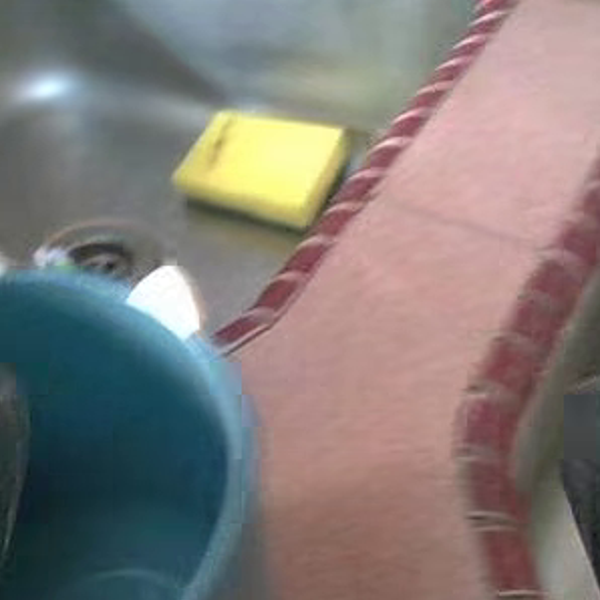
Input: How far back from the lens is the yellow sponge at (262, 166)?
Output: Around 51.5cm.
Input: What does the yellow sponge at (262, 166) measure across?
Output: Around 9.6cm.
